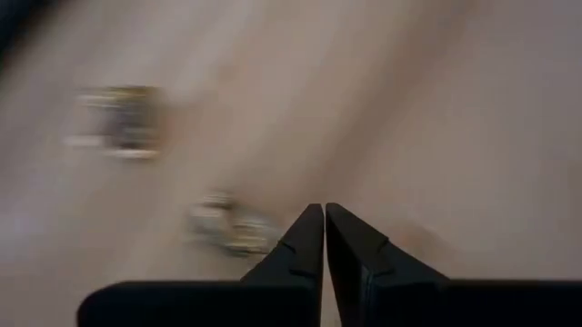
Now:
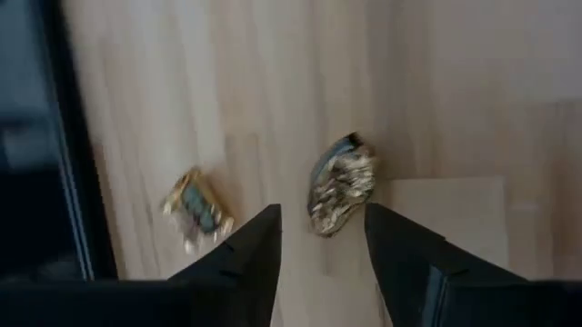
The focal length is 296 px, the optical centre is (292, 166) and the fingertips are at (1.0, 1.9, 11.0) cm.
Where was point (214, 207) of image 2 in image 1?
[142, 131]
